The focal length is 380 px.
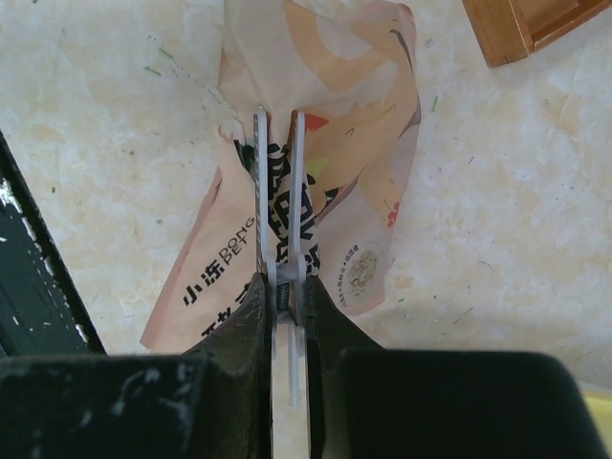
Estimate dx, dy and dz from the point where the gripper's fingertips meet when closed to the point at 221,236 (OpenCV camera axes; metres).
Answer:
(-0.046, -0.018, 0.074)

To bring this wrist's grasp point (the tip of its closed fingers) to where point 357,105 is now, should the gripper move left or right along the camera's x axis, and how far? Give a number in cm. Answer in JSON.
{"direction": "right", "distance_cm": 2.8}

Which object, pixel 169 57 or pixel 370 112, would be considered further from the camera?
pixel 169 57

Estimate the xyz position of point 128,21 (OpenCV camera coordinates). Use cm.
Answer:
(-12.9, -15.4, 27.0)

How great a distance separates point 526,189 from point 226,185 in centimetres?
28.3

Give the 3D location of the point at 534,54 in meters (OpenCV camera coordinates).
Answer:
(0.195, -0.152, 0.316)

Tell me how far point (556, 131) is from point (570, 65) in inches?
2.19

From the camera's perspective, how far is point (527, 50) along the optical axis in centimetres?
26.5

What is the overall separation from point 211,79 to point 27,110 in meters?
0.138

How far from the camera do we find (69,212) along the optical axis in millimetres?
297

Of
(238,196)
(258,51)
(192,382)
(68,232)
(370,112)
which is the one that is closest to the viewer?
(192,382)

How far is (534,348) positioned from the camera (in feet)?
1.296

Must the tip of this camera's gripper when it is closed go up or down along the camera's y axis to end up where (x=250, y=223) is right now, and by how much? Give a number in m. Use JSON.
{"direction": "up", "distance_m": 0.025}

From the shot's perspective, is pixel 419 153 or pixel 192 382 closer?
pixel 192 382

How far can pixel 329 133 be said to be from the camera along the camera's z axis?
0.583 feet

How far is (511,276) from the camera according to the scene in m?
0.369

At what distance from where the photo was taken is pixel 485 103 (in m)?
0.321

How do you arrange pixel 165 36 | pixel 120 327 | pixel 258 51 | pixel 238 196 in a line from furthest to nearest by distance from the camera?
pixel 120 327
pixel 165 36
pixel 238 196
pixel 258 51

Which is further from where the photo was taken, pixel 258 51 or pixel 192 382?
pixel 258 51

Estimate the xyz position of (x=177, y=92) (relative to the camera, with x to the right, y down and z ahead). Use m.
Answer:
(-0.099, -0.108, 0.286)

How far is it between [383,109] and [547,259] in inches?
11.06

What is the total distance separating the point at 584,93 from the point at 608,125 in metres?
0.041

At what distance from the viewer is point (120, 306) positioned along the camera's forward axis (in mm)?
322

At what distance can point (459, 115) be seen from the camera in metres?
0.320

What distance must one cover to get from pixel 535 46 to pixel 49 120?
1.186 ft

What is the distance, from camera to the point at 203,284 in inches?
8.63

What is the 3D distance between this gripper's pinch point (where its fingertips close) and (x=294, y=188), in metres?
0.038
